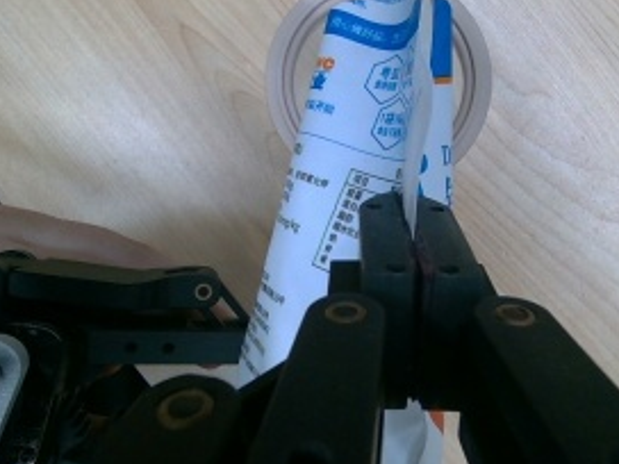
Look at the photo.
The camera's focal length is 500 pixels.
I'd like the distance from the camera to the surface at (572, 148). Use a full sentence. The surface at (572, 148) is at a depth of 24.8 cm.
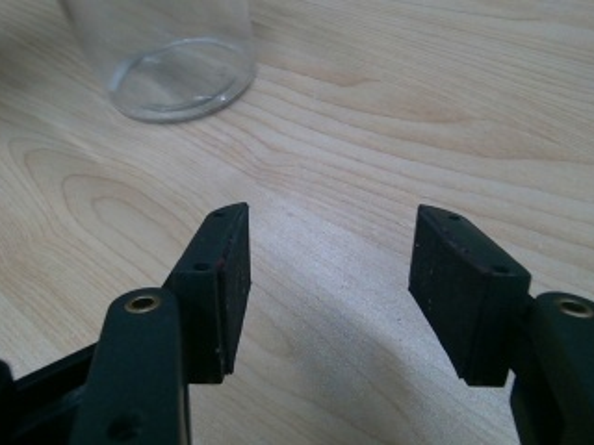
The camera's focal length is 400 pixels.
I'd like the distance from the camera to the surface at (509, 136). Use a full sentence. The surface at (509, 136) is at a depth of 17.1 cm.
